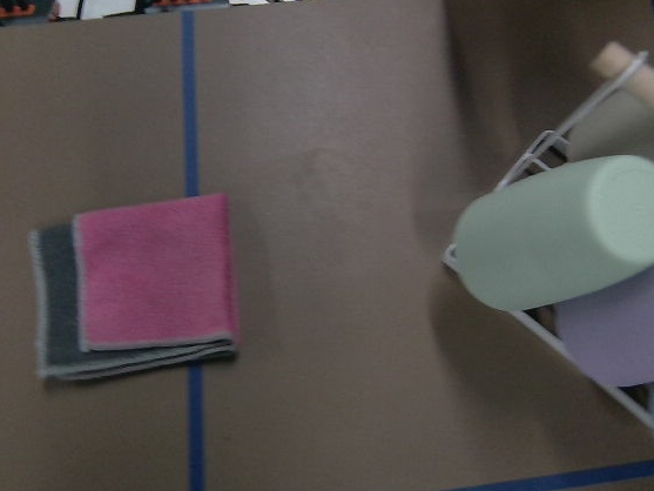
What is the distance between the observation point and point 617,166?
10.55 inches

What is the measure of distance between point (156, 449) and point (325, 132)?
0.26 meters

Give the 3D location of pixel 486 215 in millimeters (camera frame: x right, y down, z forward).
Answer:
(92, -17, 314)

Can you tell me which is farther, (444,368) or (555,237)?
(444,368)

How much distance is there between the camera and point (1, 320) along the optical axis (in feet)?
1.24

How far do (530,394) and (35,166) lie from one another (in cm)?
40.0

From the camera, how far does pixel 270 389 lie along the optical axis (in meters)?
0.38

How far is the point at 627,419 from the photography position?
0.38 meters

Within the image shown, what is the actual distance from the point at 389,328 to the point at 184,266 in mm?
152

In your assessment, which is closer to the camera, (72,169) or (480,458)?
(480,458)

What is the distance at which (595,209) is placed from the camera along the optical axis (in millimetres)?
264

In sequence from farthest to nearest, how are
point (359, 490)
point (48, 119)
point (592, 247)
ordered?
point (48, 119) > point (359, 490) > point (592, 247)

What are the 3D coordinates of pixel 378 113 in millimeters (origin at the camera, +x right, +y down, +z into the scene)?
(41, -106, 434)

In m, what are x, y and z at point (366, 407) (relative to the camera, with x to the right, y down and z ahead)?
(0.028, 0.112, 0.375)

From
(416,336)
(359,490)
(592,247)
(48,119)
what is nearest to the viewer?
(592,247)

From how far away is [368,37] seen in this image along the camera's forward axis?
17.77 inches

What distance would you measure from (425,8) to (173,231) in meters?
0.28

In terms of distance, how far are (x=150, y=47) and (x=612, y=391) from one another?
1.433 ft

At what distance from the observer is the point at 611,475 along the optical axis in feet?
1.22

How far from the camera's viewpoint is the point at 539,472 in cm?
37.0

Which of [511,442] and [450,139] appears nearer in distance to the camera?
[511,442]

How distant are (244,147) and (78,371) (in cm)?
20.1

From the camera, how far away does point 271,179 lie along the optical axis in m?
0.41
